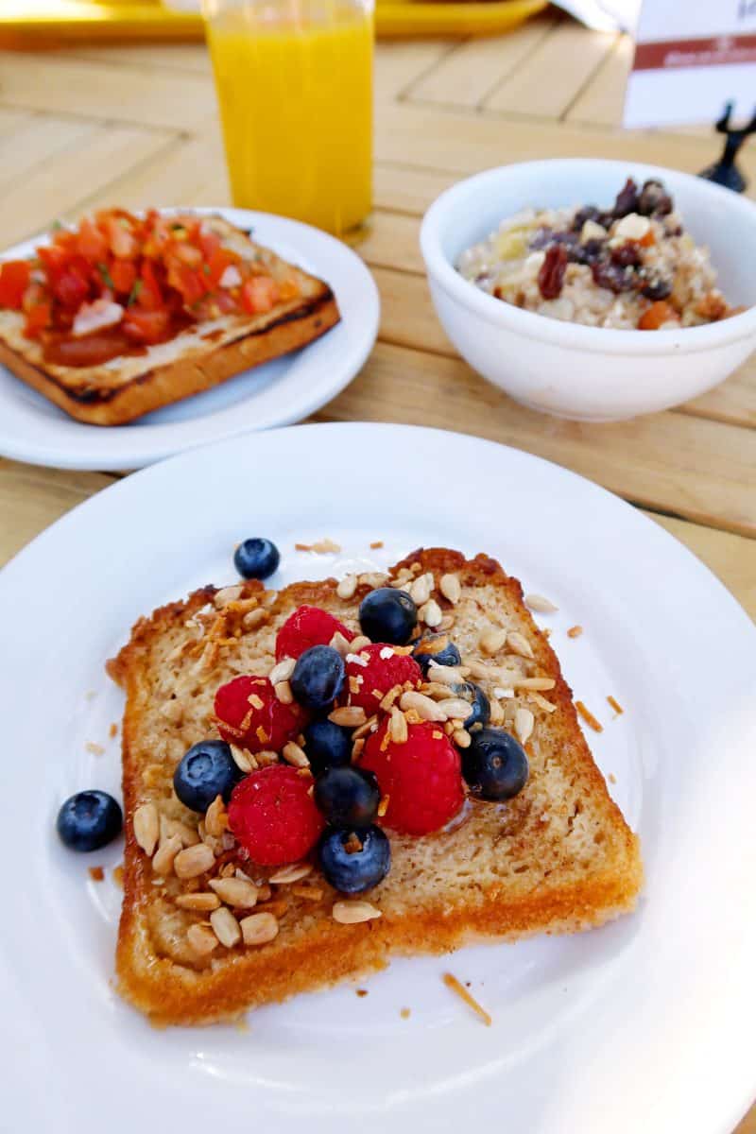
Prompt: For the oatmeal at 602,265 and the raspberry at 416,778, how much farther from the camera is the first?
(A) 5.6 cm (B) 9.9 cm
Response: B

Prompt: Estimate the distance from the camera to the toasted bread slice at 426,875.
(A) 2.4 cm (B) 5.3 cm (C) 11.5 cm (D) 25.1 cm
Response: D

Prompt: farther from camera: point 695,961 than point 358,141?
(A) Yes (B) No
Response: B

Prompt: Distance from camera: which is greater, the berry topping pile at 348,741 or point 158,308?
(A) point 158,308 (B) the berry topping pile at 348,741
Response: A

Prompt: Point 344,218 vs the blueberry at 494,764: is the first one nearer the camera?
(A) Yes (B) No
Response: B

